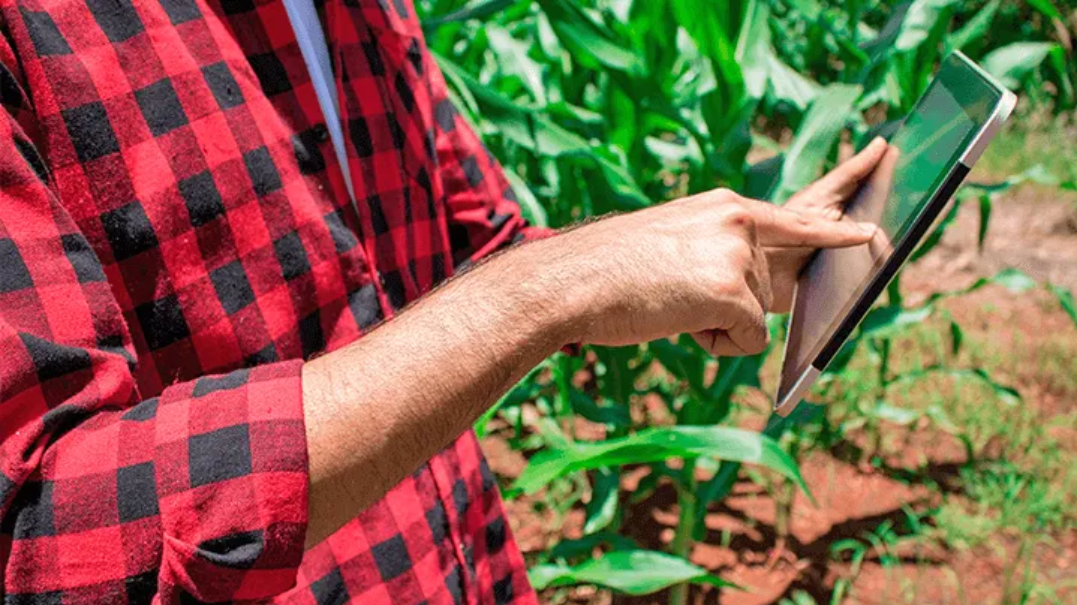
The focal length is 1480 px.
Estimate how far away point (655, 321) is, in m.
0.847
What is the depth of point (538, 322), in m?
0.806
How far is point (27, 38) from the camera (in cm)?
76.9
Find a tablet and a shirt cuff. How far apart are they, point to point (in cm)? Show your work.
Tablet: at (897, 216), depth ≈ 87.2 cm
Shirt cuff: at (231, 491), depth ≈ 74.6 cm
Gap in the image plane ≈ 39.1 cm
Depth gap = 87.2 − 74.6 = 12.6 cm
Distance = √(gap in the image plane² + depth gap²) = √(39.1² + 12.6²) = 41.1 cm
